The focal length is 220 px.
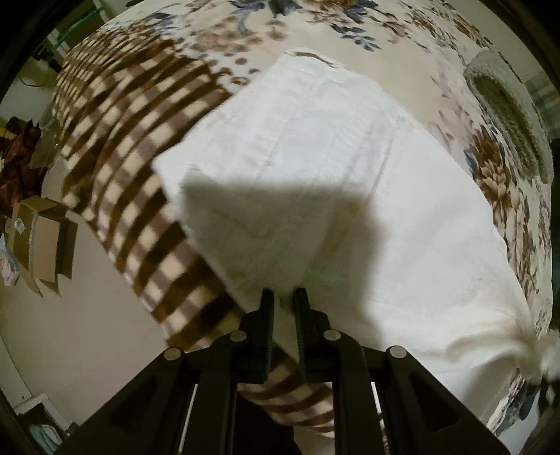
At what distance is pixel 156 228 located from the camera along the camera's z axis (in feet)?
0.680

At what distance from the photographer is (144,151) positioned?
20.2 cm

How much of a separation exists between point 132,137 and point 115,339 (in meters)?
0.624

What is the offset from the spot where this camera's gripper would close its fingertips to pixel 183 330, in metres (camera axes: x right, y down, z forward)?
(-0.112, 0.070, 0.076)

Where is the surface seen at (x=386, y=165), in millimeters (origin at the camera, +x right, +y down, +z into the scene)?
(80, -56, 147)

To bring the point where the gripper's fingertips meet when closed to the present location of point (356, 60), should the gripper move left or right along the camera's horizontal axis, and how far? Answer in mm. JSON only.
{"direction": "right", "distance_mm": 140}

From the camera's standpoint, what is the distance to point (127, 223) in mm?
208

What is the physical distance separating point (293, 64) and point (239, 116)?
0.314 feet

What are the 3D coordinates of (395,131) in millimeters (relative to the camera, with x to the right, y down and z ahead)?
(97, -91, 152)

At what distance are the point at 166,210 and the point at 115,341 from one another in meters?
0.602

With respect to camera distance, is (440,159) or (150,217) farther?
(150,217)

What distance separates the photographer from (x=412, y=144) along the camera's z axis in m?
0.153

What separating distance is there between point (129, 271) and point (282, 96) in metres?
0.270

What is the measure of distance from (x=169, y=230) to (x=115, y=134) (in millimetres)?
172

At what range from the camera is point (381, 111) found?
152 mm

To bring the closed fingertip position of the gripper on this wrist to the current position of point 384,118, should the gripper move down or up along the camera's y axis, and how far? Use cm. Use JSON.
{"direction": "up", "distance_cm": 13.8}

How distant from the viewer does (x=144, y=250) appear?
0.683 feet

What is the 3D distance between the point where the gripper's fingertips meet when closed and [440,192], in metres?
0.158

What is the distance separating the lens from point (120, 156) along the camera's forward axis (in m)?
0.202

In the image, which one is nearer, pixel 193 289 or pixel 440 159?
pixel 440 159

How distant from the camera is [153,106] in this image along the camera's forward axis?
0.203m

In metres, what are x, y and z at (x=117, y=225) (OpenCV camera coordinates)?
(-0.209, -0.015, 0.211)

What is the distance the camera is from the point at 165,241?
208 millimetres

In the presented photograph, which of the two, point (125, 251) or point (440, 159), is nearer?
point (440, 159)

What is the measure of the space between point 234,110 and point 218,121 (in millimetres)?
20
